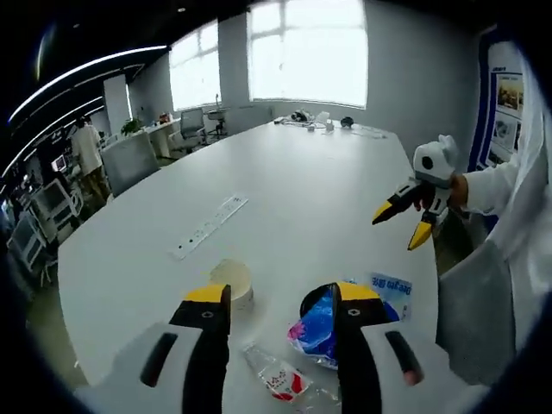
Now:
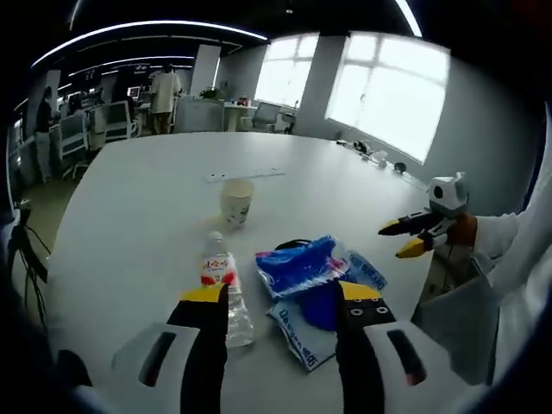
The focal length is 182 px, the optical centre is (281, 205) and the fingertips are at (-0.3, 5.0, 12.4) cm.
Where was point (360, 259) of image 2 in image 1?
[383, 278]
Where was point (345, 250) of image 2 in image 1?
[362, 272]
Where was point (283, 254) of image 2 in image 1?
[312, 321]
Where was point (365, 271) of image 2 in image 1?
[391, 287]
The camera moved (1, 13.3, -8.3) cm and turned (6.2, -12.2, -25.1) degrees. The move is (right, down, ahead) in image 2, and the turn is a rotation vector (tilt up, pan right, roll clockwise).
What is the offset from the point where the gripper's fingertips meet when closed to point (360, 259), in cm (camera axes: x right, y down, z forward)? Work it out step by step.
Same point in image 1: (383, 278)
Lens distortion: too large to triangulate
Depth by eye: about 30.1 cm
Right of the camera: about 14.3 cm
Down from the camera: about 9.9 cm
Offset = (right, down, depth) - fingertips = (14.3, 9.9, 30.1) - (-0.3, 5.0, 12.4) = (14.6, 4.9, 17.7) cm
Between the fingers? no
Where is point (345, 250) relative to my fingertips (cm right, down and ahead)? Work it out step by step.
Same point in image 1: (362, 272)
Lens distortion: too large to triangulate
Depth by eye: about 28.5 cm
Right of the camera: about 10.6 cm
Down from the camera: about 7.6 cm
Offset = (right, down, depth) - fingertips = (10.6, 7.6, 28.5) - (-0.3, 5.0, 12.4) = (10.9, 2.6, 16.1) cm
Between the fingers? no
